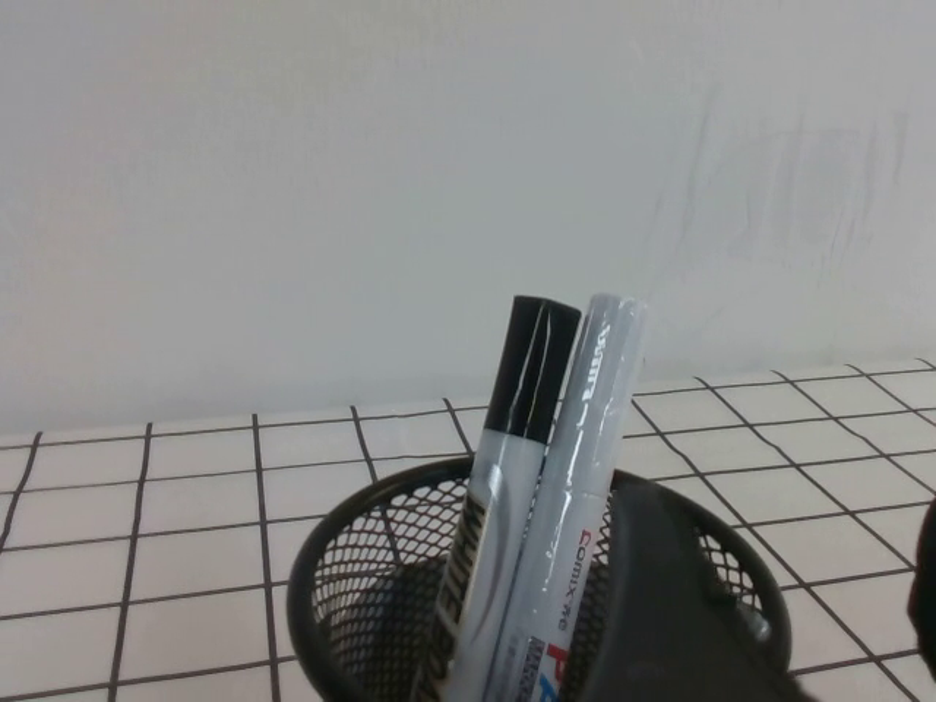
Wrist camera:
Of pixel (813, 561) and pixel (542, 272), pixel (542, 272) is higher.
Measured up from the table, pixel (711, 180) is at 11.0 centimeters.
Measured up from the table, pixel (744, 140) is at 13.0 centimeters.
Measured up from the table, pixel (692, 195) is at 10.3 centimeters.
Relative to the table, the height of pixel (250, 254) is 8.4 centimeters.
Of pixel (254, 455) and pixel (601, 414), pixel (254, 455) is lower.
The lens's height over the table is 20.8 centimeters.
